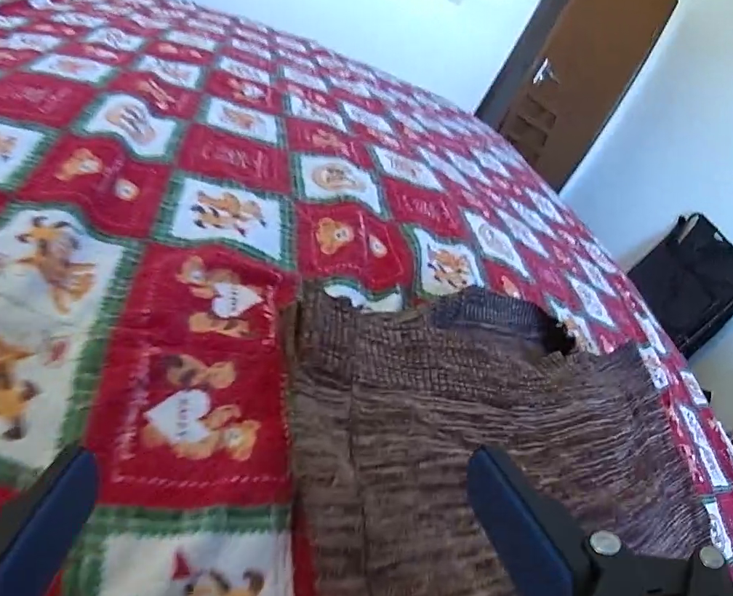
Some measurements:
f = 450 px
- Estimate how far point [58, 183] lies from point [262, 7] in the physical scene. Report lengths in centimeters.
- Straight line: 193.7 centimeters.
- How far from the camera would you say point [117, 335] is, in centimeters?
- 17.6 centimeters.
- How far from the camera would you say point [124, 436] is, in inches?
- Maybe 5.7 inches.
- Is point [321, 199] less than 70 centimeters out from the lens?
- yes
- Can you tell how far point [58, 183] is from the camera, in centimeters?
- Somewhere near 22.1 centimeters.
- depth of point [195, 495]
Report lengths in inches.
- The camera is 5.7 inches from point [195, 495].
